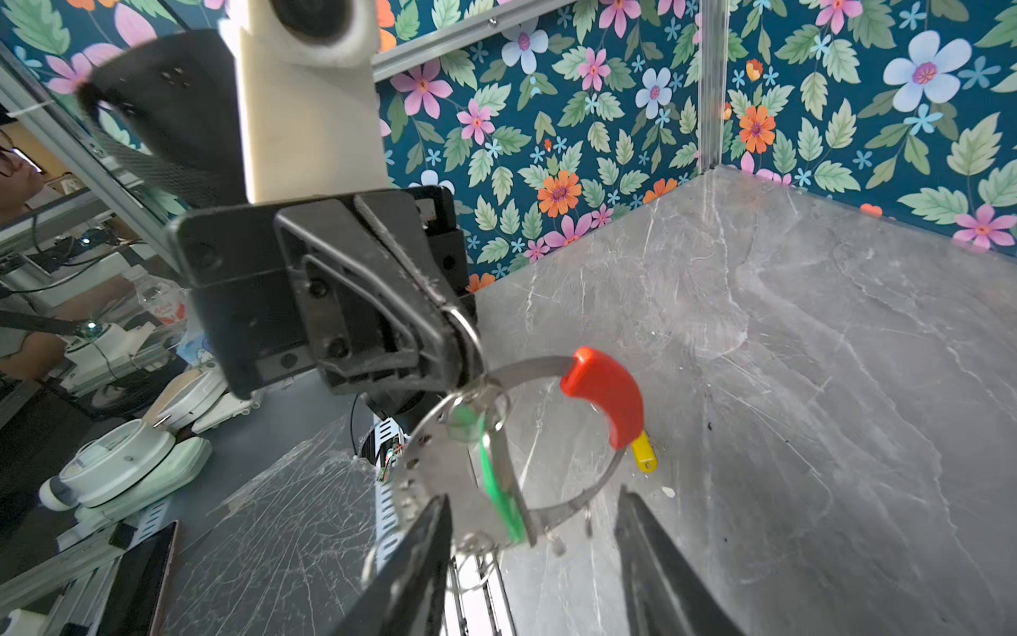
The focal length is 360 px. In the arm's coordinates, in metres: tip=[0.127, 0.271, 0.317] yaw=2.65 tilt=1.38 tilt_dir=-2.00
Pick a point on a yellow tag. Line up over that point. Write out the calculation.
Yellow tag: at (645, 456)
Where the gripper would land: below the picture
Error right in the picture ≈ 0.048 m
Error up in the picture ≈ 0.172 m
Picture right, in the arm's axes = (cos(yaw), sin(yaw)) = (cos(2.65), sin(2.65)) = (-0.882, 0.472)
Picture up, in the arm's axes = (-sin(yaw), cos(yaw)) = (-0.472, -0.882)
Move = error right × picture right + error up × picture up = 0.048 × (-0.882, 0.472) + 0.172 × (-0.472, -0.882) = (-0.124, -0.129) m
New position = tip + move = (0.127, 0.271) + (-0.124, -0.129) = (0.003, 0.142) m
Length of the move = √((-0.124)² + (-0.129)²) = 0.179 m
Lined up before moving (within 0.02 m)? 0.179 ≥ 0.02, so no
